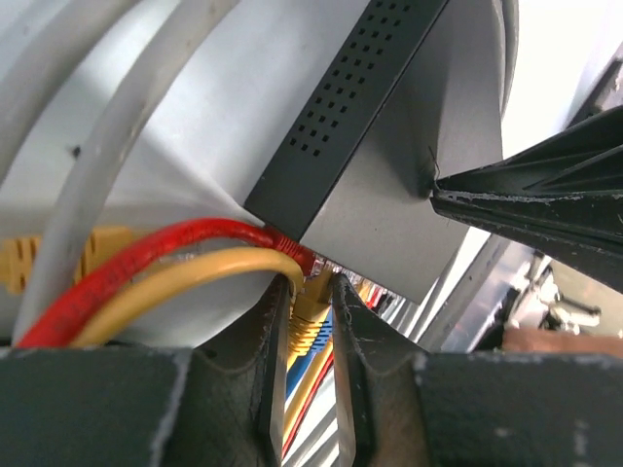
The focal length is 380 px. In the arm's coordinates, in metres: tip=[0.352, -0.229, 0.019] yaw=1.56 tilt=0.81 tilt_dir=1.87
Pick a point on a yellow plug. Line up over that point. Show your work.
Yellow plug: pixel (310, 324)
Going straight down, the gripper lands at: (292, 269)
Error right in the picture ≈ -0.012 m (as if seen from straight overhead; perspective puts the point's pixel right of the landing spot)
Error up in the picture ≈ -0.005 m
Picture right, in the arm's axes = (cos(yaw), sin(yaw)) = (cos(1.56), sin(1.56)) = (0.011, 1.000)
Picture up, in the arm's axes = (-sin(yaw), cos(yaw)) = (-1.000, 0.011)
Move = error right · picture right + error up · picture up = -0.012 · (0.011, 1.000) + (-0.005) · (-1.000, 0.011) = (0.005, -0.012) m
New position = tip + move = (0.352, -0.229) + (0.005, -0.012) = (0.357, -0.241) m
Distance to move = √(0.005² + (-0.012)²) = 0.013 m
Lined up already (within 0.02 m)? 0.013 < 0.02, so yes
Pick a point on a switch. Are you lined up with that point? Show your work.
Switch: pixel (390, 146)
Going straight down, the gripper lands at: (292, 269)
Error right in the picture ≈ 0.021 m
Error up in the picture ≈ 0.055 m
Picture right, in the arm's axes = (cos(yaw), sin(yaw)) = (cos(1.56), sin(1.56)) = (0.011, 1.000)
Picture up, in the arm's axes = (-sin(yaw), cos(yaw)) = (-1.000, 0.011)
Move = error right · picture right + error up · picture up = 0.021 · (0.011, 1.000) + 0.055 · (-1.000, 0.011) = (-0.055, 0.022) m
New position = tip + move = (0.352, -0.229) + (-0.055, 0.022) = (0.297, -0.207) m
Distance to move = √((-0.055)² + 0.022²) = 0.059 m
Lined up (within 0.02 m)? 0.059 ≥ 0.02, so no
